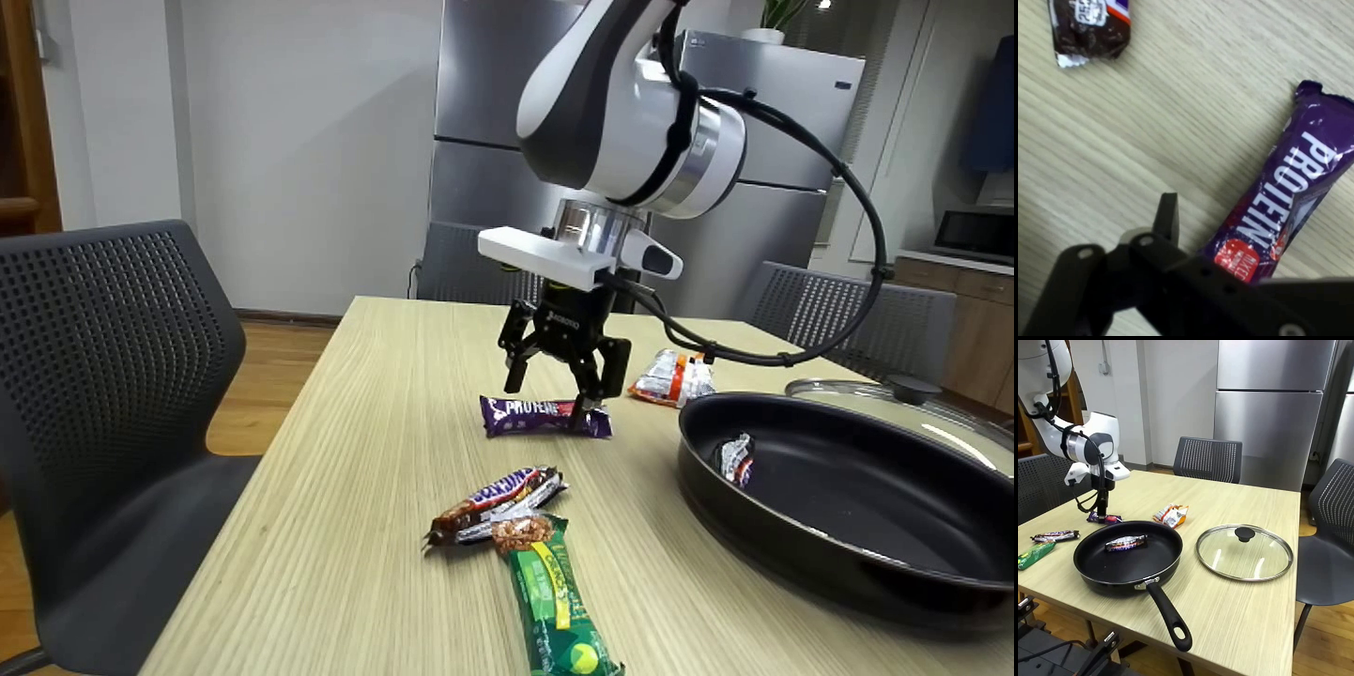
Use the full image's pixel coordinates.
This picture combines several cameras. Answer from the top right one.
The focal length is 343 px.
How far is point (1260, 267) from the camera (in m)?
0.161
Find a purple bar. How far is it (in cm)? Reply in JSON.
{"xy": [1278, 188], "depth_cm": 15.4}
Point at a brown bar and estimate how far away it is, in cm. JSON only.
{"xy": [1092, 28], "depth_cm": 14.2}
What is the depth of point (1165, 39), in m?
0.169
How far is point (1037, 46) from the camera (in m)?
0.165
